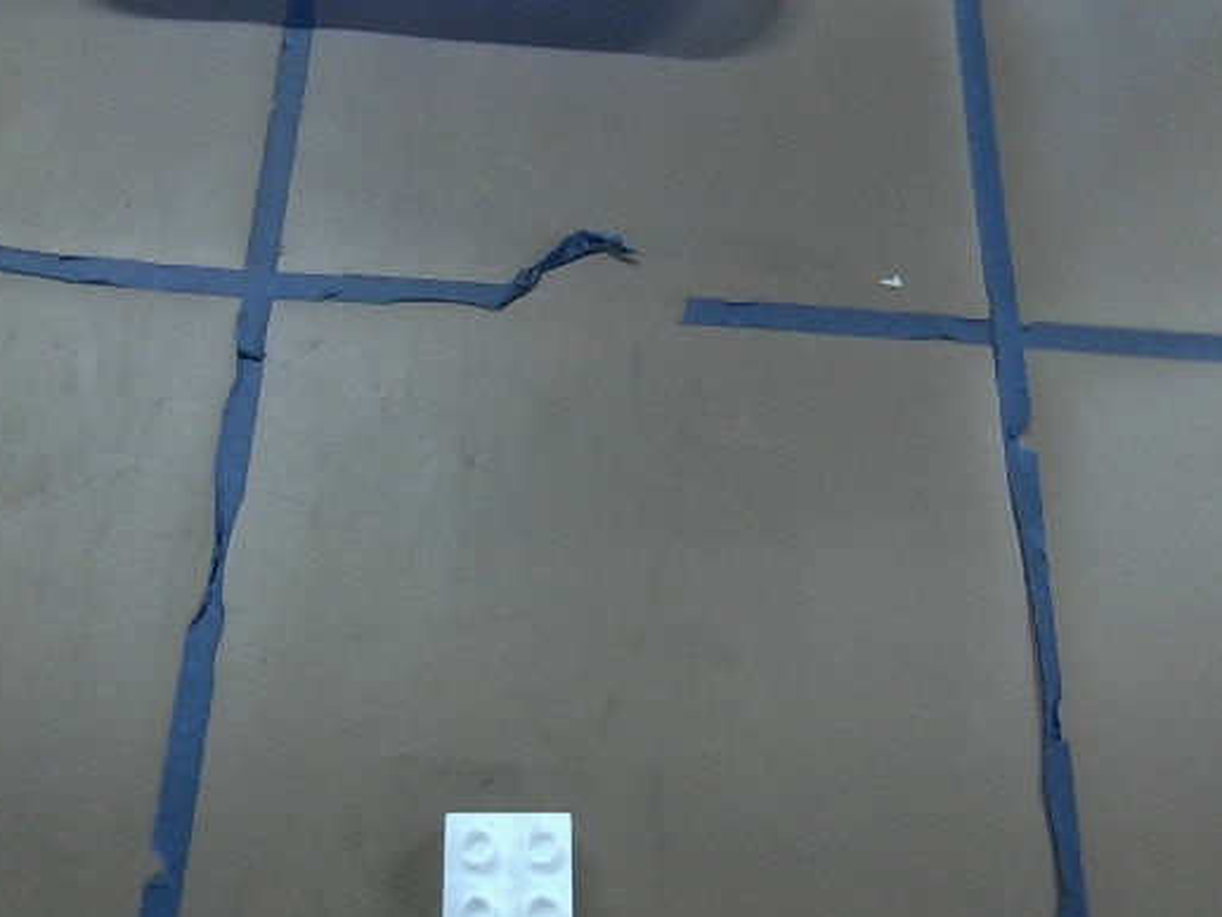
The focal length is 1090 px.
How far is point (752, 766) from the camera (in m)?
0.30
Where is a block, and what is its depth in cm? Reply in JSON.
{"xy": [509, 861], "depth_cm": 26.8}
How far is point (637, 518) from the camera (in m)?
0.32
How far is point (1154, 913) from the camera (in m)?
0.29
